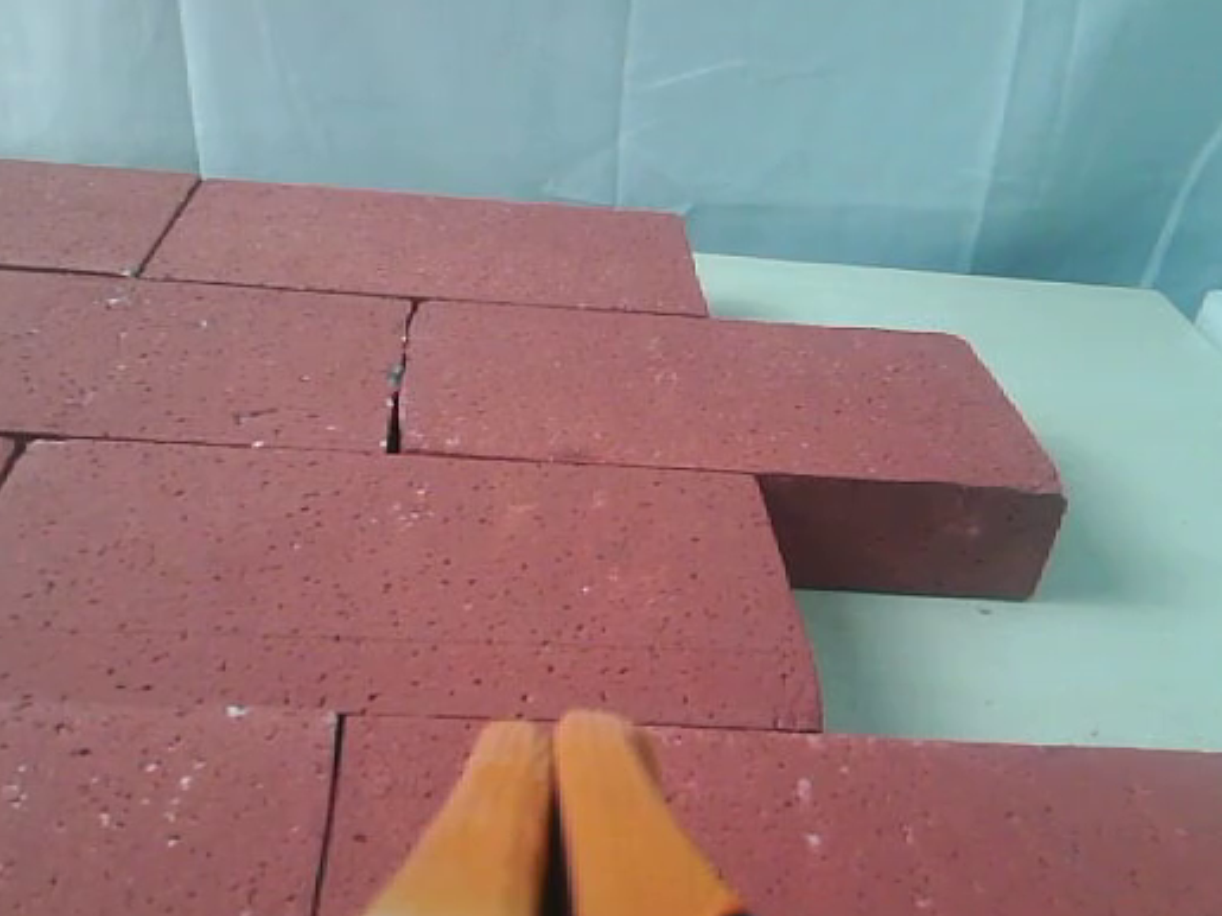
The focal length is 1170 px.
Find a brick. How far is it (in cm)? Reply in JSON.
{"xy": [907, 478], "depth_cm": 40.5}
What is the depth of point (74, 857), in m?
0.252
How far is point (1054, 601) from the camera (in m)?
0.434
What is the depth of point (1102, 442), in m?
0.533
